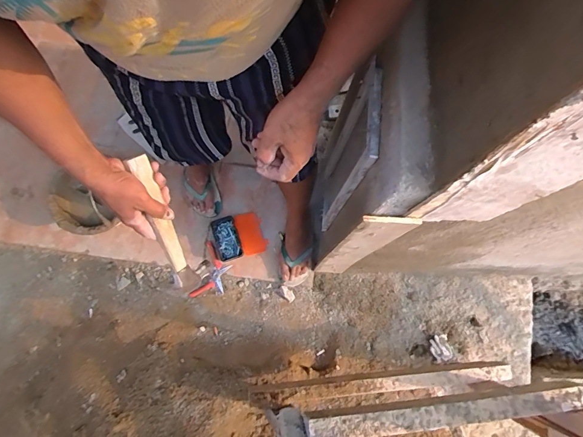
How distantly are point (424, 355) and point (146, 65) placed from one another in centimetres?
124.2

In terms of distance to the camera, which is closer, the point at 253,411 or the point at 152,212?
the point at 152,212

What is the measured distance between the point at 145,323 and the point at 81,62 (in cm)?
95.8

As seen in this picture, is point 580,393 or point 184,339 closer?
point 580,393

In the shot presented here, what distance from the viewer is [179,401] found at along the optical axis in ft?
3.425

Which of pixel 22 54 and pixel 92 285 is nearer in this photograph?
pixel 22 54

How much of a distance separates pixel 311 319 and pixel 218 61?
100.5 cm

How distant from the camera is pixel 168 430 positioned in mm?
1017

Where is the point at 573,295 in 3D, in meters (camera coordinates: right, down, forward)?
(1.331, 0.365, 1.854)

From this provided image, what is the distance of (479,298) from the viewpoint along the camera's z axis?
1324 mm

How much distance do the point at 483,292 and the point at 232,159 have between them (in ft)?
3.241

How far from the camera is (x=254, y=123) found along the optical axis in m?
0.689

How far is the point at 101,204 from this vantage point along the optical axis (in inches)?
44.60

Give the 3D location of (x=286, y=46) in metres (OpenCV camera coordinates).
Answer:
(-0.008, -0.244, 0.532)

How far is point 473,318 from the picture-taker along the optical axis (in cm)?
131.8

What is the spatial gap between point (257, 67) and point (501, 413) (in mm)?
703

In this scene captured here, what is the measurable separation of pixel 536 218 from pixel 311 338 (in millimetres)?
787

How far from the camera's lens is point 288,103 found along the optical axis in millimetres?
477

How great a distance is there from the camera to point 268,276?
126.2 centimetres

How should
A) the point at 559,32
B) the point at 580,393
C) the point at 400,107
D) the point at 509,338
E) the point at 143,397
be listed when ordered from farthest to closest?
the point at 509,338, the point at 143,397, the point at 580,393, the point at 400,107, the point at 559,32

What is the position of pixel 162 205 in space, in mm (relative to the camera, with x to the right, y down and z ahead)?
(-210, -21, 595)

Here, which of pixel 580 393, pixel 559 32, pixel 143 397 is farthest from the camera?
pixel 143 397

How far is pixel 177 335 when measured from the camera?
1179mm
